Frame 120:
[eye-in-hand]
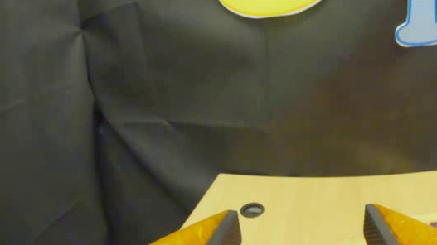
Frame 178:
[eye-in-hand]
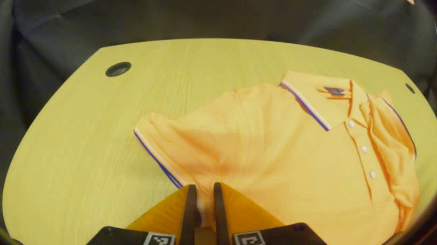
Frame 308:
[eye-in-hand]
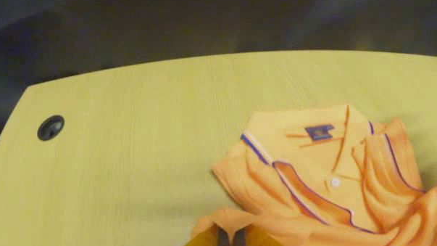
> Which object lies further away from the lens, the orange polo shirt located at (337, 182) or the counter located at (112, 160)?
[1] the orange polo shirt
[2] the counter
2
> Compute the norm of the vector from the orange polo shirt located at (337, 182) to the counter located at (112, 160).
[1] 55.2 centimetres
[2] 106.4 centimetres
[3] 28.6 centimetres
3
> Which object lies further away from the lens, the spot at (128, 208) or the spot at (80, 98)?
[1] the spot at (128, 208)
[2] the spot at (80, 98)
2
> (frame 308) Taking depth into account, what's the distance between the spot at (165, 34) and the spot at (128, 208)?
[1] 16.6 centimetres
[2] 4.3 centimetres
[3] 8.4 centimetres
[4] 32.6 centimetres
4
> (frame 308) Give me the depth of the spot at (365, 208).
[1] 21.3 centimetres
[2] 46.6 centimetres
1
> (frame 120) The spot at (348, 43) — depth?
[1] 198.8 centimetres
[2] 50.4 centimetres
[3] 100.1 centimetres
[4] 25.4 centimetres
2
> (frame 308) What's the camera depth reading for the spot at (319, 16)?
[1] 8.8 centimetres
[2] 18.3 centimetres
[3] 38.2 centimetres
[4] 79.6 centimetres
3
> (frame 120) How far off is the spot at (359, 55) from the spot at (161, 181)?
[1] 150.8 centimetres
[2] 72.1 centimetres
2
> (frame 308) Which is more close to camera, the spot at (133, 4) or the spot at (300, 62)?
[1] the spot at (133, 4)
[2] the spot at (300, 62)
1
